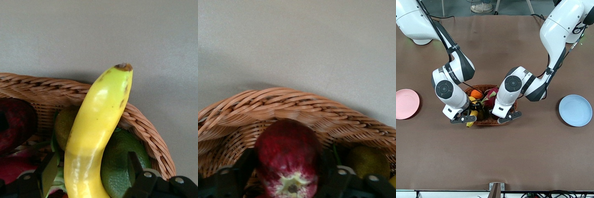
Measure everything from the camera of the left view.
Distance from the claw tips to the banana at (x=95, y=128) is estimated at 1.6 inches.
